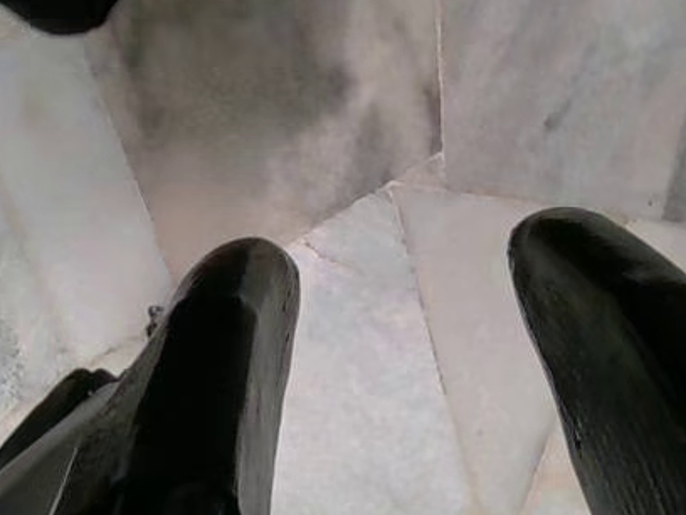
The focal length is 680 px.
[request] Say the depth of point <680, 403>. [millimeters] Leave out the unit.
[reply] 65
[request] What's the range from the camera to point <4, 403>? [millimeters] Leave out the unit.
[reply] 615
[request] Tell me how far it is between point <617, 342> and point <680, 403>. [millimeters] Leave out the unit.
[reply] 11
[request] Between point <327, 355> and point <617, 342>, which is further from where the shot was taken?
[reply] point <327, 355>
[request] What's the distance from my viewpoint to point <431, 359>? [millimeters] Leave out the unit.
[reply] 678
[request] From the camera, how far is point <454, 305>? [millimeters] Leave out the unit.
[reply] 679
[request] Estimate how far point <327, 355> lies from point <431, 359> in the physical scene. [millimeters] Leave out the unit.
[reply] 103
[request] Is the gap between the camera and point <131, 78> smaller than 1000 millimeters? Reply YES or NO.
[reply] YES
